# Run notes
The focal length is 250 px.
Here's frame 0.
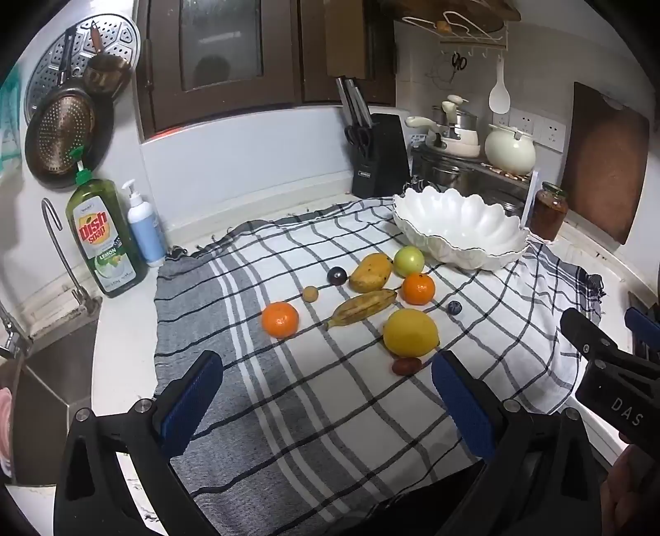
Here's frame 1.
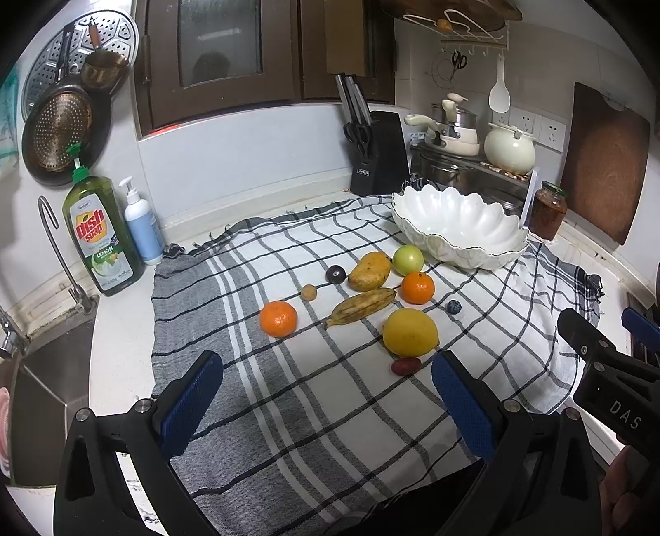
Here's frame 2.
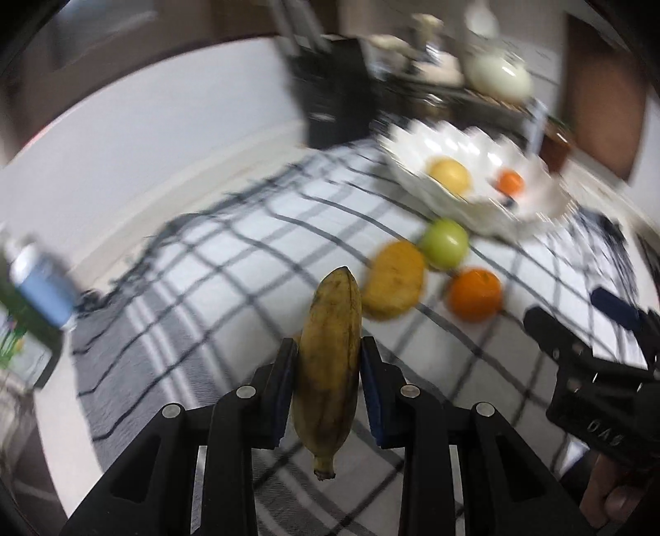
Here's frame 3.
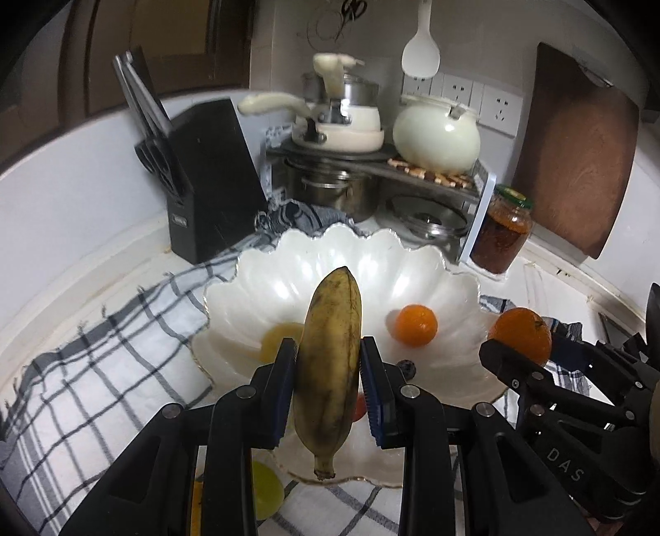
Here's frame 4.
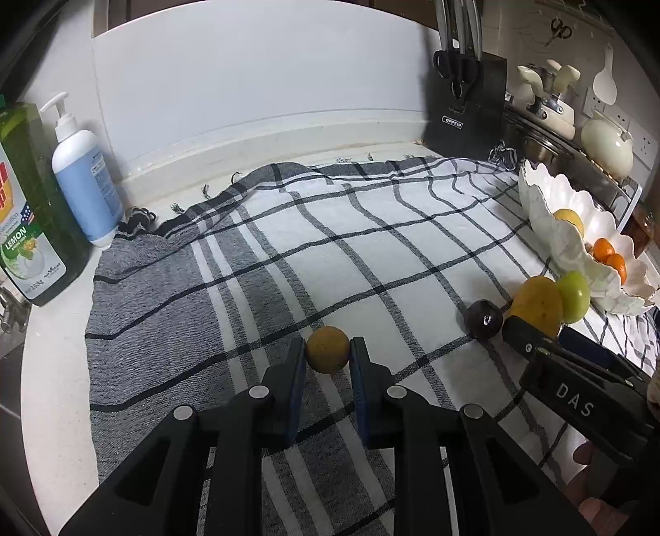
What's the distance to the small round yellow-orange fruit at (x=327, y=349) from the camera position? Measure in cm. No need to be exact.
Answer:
11 centimetres
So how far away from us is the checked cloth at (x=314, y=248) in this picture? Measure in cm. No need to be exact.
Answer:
21 centimetres
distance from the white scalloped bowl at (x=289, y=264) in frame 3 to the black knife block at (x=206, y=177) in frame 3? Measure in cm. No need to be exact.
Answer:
16 centimetres
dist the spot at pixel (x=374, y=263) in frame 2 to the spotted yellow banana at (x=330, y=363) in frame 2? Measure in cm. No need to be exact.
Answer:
12 centimetres
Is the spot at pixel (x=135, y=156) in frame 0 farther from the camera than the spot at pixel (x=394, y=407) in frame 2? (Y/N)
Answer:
Y
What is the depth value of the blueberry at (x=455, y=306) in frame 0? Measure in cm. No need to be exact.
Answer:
31 centimetres
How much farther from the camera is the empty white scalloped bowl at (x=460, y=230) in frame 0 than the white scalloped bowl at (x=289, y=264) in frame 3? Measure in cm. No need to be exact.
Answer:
21 centimetres
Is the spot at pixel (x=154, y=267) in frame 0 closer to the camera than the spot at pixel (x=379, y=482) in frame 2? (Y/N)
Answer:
N
